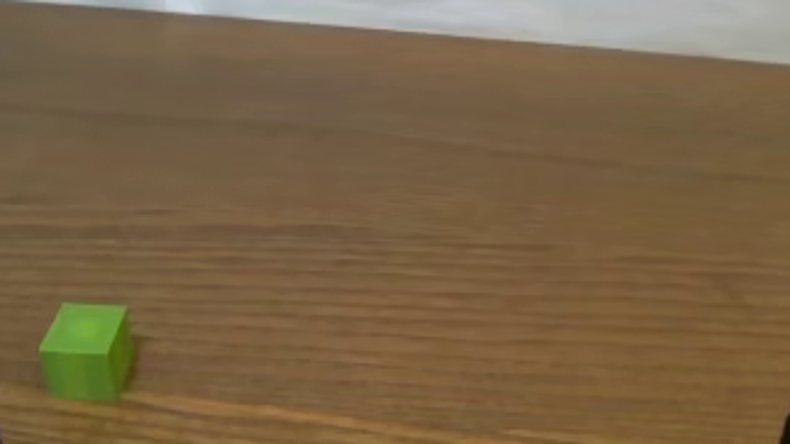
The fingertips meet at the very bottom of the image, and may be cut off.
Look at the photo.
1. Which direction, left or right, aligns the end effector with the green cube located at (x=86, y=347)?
Left.
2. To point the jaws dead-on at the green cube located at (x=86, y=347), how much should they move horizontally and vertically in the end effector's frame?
Left: 0.118 m, then down: 0.126 m.
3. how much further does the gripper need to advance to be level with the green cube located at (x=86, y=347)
0.164 m.
